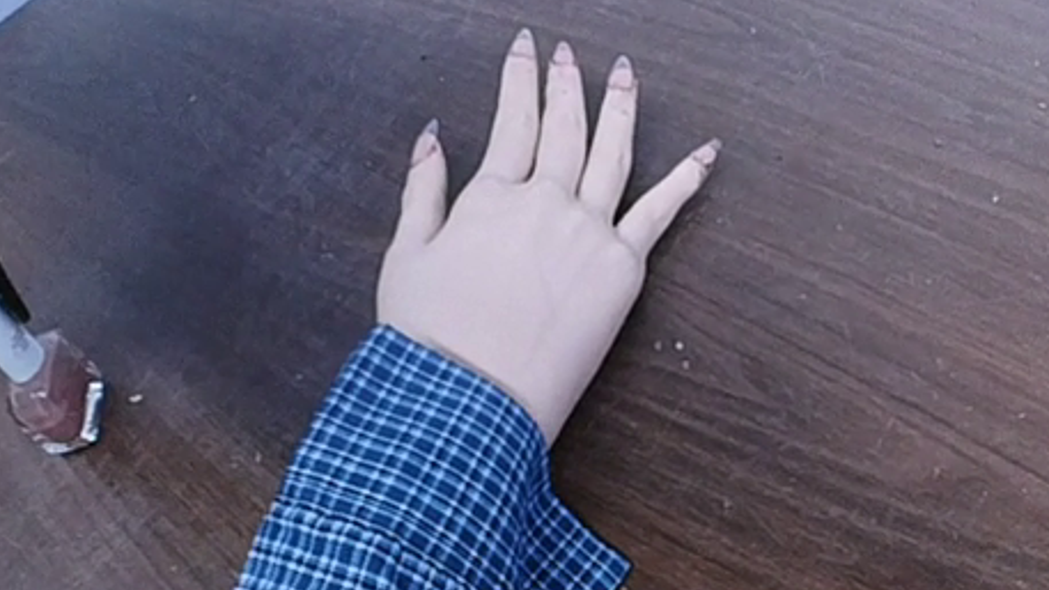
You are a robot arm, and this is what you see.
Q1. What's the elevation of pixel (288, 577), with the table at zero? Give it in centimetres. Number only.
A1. 5.9

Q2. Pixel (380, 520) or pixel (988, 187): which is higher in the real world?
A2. pixel (380, 520)

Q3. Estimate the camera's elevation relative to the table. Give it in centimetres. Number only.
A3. 20.7

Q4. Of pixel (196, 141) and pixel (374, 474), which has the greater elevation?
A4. pixel (374, 474)

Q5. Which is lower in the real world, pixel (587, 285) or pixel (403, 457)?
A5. pixel (587, 285)

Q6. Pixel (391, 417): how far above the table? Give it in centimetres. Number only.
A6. 5.3

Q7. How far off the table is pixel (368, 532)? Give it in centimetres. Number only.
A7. 5.8

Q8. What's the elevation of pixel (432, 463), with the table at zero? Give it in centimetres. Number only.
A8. 5.1

